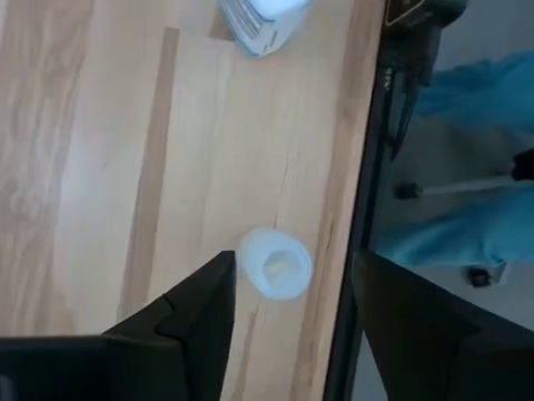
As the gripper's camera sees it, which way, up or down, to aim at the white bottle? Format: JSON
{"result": "up"}
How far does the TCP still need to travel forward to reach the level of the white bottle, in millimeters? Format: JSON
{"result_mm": 109}
